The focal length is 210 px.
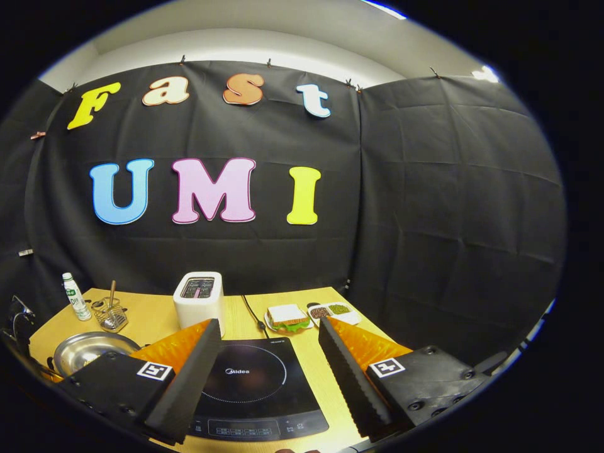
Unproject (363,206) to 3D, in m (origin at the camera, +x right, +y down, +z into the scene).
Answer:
(0.351, -0.129, 1.106)

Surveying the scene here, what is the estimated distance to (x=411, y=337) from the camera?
0.77m

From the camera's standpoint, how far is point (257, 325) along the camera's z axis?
56.3 cm

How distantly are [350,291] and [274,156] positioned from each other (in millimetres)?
955

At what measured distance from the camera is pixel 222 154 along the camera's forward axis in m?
0.76

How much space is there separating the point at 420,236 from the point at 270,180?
0.74m

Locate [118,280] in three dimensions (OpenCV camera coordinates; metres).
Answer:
(-0.821, 0.285, 0.612)

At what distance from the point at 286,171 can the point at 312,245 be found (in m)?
0.43

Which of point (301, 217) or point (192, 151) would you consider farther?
point (301, 217)

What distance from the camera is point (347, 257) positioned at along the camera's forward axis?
115.2 centimetres

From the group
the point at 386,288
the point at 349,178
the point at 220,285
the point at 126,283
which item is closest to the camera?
the point at 220,285

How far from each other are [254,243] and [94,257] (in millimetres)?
793

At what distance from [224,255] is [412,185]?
0.94 meters

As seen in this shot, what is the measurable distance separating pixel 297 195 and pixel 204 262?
54.2 cm

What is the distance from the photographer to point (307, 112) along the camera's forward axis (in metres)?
0.91

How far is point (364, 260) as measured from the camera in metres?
1.10

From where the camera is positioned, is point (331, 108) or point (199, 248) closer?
point (199, 248)

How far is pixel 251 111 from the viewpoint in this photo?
0.78 metres

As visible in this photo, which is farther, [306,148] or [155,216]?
[306,148]

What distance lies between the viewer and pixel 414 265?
0.83 m

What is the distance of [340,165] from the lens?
3.398ft

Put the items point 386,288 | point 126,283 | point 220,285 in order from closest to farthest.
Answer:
point 220,285, point 126,283, point 386,288

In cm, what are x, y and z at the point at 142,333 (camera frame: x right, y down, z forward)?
(-47.2, 38.2, 39.5)
